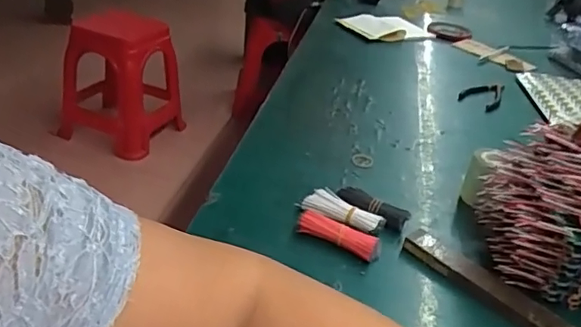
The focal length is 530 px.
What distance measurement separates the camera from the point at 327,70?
1010 mm

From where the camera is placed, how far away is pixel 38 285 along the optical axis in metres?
0.21

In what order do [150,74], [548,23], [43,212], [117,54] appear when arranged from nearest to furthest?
[43,212] → [548,23] → [117,54] → [150,74]

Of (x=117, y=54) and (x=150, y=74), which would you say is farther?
(x=150, y=74)

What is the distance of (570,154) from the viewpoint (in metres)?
0.50

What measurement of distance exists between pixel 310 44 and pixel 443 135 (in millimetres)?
386

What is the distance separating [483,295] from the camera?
519 millimetres

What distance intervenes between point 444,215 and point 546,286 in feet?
0.50

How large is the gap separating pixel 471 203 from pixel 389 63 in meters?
0.52

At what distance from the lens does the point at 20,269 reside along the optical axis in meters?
0.21

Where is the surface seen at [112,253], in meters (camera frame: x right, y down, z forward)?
(-0.080, 0.040, 0.240)

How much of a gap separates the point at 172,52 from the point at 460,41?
1190mm

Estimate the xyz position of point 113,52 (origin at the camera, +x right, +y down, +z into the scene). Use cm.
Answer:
(-62.9, -39.5, 189.4)

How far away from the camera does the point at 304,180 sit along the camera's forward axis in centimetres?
67.3

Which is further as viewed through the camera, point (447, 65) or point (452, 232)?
point (447, 65)

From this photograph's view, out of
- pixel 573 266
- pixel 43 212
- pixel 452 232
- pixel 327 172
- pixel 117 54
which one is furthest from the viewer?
pixel 117 54

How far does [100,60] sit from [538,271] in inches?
68.11

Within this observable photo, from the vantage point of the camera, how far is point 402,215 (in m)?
0.60

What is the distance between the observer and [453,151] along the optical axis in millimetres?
802

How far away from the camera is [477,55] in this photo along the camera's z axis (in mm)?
1206

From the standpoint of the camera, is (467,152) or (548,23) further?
(548,23)

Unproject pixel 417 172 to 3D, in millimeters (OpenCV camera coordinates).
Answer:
(173, 13, 726)

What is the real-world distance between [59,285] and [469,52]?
1158 mm
